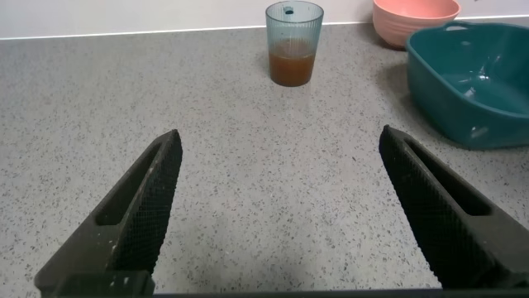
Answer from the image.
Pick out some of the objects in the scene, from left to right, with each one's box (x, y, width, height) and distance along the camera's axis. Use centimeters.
clear ribbed cup: [265, 1, 59, 86]; 36.2 cm
teal plastic basin: [406, 22, 123, 127]; 41.9 cm

